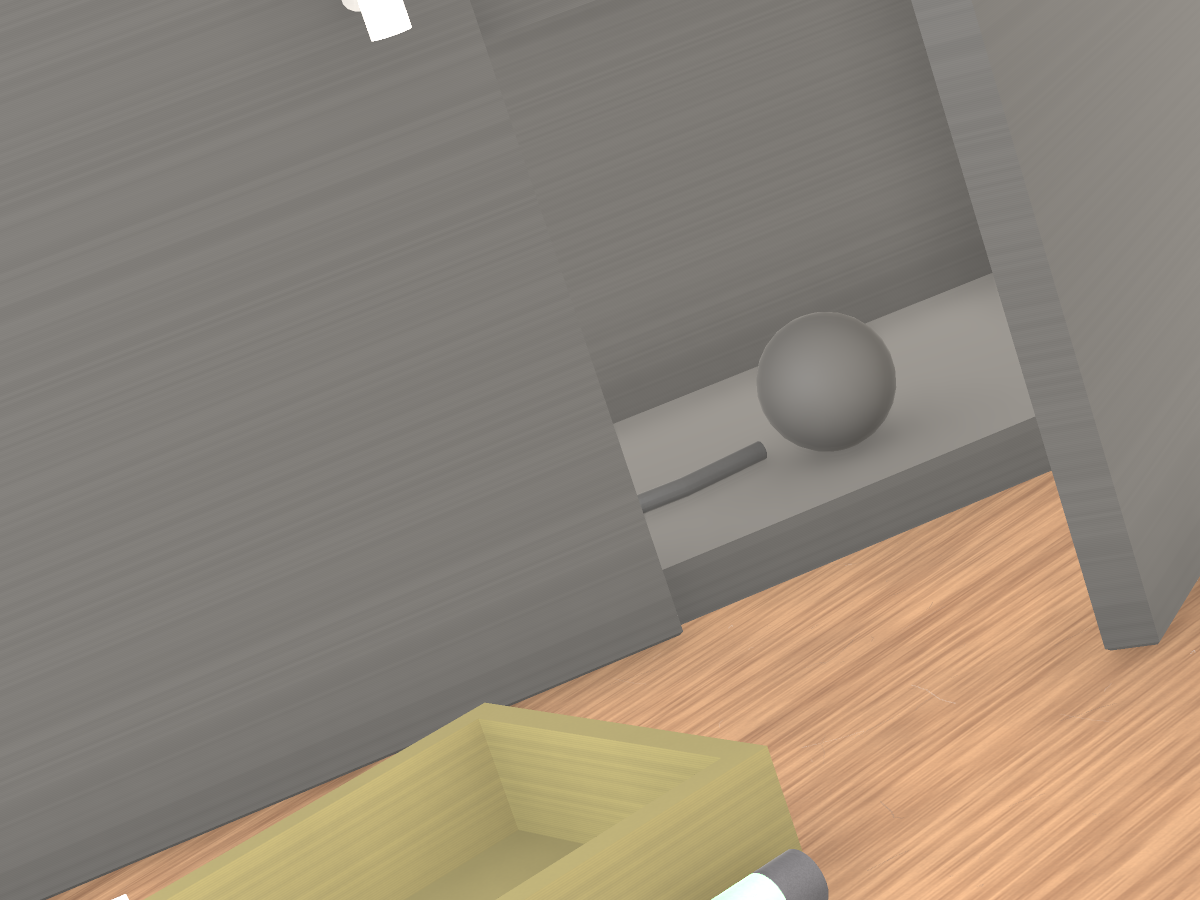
the ball located at (826, 381) breadth - 4.2 cm.
distance from camera to the ball located at (826, 381) - 85.6 cm.
